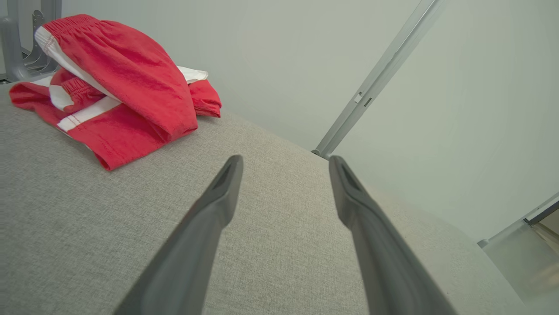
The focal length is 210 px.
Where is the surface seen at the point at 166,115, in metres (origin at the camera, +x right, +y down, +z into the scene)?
(-0.132, -0.040, 0.244)

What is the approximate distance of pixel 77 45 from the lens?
188 mm

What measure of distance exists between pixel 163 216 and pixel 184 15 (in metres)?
0.549

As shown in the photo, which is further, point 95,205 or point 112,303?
point 95,205

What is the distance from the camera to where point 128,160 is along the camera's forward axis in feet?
0.727

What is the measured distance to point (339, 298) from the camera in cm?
22.9

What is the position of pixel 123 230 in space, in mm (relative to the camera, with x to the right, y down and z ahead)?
(-134, 69, 177)

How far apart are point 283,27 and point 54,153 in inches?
20.84

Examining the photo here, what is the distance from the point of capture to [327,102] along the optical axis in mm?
640

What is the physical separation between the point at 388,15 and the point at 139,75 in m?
0.593

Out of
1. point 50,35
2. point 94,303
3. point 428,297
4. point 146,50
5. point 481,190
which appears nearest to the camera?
point 428,297

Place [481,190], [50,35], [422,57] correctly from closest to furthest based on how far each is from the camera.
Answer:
[50,35] < [422,57] < [481,190]

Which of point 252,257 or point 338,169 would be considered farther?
point 252,257

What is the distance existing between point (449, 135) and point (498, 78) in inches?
8.28

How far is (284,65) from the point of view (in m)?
0.592

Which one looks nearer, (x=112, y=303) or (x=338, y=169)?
(x=338, y=169)

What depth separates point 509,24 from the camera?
0.529 m

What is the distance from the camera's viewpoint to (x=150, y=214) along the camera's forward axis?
0.647 feet

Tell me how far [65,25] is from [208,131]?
0.645 ft

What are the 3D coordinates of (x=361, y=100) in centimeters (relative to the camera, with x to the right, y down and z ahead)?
(24.6, -14.9, 63.6)

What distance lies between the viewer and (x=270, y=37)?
1.835 feet

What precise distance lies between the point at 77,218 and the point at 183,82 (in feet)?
0.652

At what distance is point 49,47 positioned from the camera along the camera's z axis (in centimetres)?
18.1
